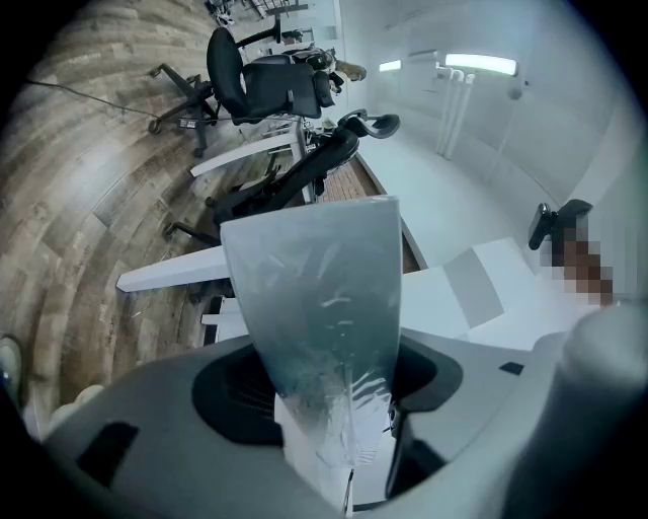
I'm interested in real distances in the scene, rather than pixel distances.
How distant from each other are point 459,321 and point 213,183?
6.105 ft

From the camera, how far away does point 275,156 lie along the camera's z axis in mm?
2543

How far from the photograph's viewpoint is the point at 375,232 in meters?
0.067

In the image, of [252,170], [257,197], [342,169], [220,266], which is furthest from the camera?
[342,169]

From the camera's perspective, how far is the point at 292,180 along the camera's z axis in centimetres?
46.8

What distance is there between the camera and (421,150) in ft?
6.283

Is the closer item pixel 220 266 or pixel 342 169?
pixel 220 266

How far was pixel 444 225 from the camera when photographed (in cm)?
106.2

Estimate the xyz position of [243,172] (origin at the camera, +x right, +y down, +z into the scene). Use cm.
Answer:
(-92.9, -93.7, 146.5)

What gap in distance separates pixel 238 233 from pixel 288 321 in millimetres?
48

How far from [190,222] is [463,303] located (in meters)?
1.643

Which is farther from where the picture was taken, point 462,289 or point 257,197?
point 462,289

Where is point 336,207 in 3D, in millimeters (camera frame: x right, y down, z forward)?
(4, -21, 65)

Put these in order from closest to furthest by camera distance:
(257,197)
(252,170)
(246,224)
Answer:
1. (246,224)
2. (257,197)
3. (252,170)

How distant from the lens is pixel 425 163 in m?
1.660

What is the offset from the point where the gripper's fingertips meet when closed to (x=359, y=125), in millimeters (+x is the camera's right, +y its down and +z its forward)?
(103, -488, 298)

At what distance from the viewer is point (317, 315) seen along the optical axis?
0.232 ft

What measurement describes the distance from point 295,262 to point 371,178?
203.5 centimetres

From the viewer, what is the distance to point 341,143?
389 millimetres

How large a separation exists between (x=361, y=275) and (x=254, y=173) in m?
2.236

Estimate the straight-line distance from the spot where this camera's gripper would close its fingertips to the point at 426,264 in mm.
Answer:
1033

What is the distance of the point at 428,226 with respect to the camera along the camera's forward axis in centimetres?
107.0

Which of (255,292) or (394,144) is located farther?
(394,144)

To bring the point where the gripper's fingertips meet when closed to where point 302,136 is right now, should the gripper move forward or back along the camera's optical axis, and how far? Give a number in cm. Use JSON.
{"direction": "forward", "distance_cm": 58.2}

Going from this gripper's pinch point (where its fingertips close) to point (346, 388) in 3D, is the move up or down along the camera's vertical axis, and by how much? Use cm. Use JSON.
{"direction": "down", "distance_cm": 3.1}

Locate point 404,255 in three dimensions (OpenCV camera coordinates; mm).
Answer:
(602, -3, 1103)

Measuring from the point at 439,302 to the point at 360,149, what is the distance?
2.273m
